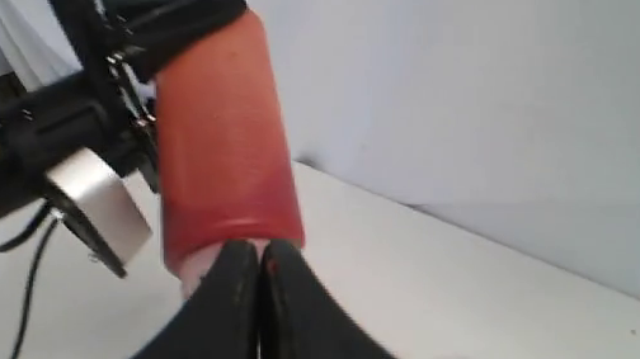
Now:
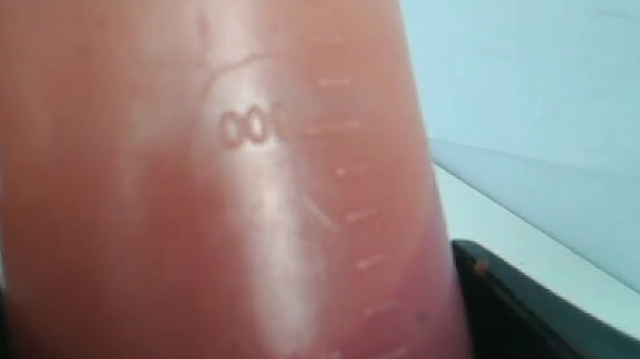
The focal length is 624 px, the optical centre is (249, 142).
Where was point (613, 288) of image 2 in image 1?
[581, 288]
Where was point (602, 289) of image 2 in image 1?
[573, 290]
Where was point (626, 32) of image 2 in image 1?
[521, 116]
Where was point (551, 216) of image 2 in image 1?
[530, 245]
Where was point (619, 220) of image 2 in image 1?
[568, 237]
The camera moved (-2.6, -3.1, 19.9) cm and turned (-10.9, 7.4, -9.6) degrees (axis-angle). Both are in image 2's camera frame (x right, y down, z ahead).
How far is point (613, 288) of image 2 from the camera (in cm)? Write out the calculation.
Same point in image 1: (581, 288)
Lens distortion: small
With the camera's turn undone = (581, 288) rotated by (10.9, -7.4, 9.6) degrees = (459, 205)
Shift in x = 459 - 613 = -154 px
Pixels from centre = 459 - 249 = 210 px
Depth = (focal length * move right - pixels from centre * move ahead) / shift = (624 * (-2.6) - 210 * 19.9) / (-154) = (-1622.4 - 4179) / (-154) = -5801.4 / (-154) = 37.7 cm
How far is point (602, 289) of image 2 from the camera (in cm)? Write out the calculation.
Same point in image 1: (573, 290)
Lens distortion: small
With the camera's turn undone = (573, 290) rotated by (10.9, -7.4, 9.6) degrees = (452, 205)
Shift in x = 452 - 602 = -150 px
Pixels from centre = 452 - 249 = 203 px
Depth = (focal length * move right - pixels from centre * move ahead) / shift = (624 * (-2.6) - 203 * 19.9) / (-150) = (-1622.4 - 4039.7) / (-150) = -5662.1 / (-150) = 37.7 cm
